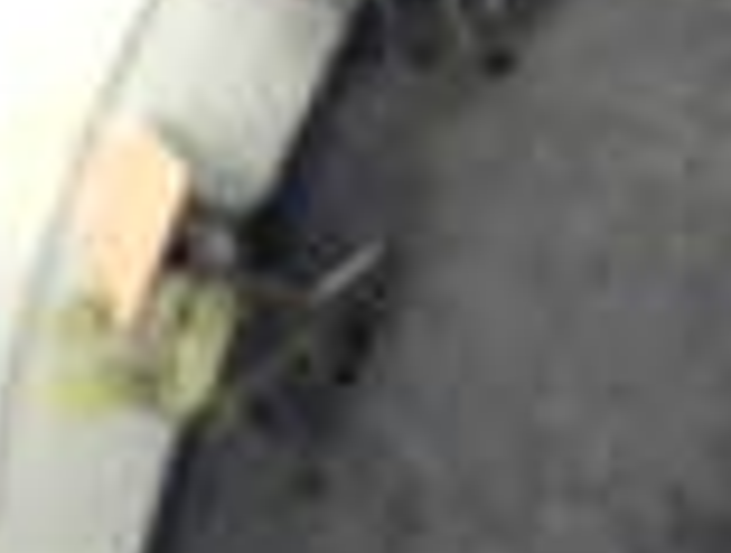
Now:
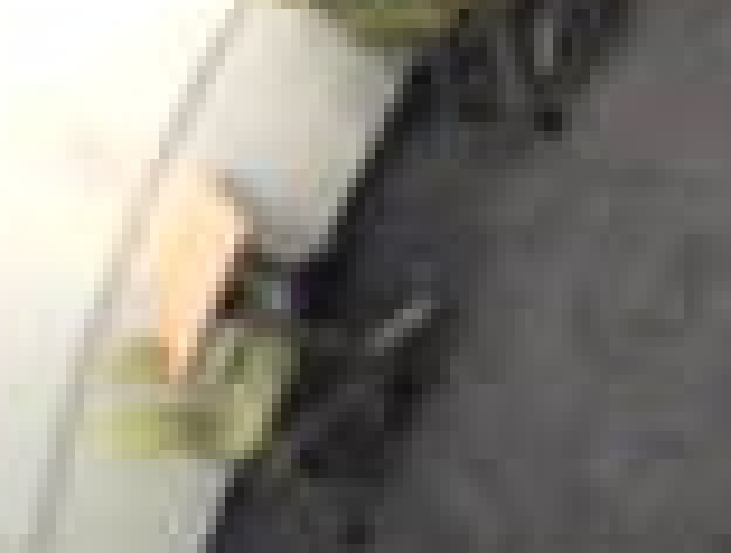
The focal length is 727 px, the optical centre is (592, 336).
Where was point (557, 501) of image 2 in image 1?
[511, 448]
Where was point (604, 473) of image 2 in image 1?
[558, 420]
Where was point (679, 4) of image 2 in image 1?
out of view
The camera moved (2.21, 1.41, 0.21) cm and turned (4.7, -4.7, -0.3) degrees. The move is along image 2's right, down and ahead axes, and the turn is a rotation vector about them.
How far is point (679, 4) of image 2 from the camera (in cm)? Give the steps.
In image 1: out of view, so can't triangulate
Depth by eye ≈ 168.0 cm
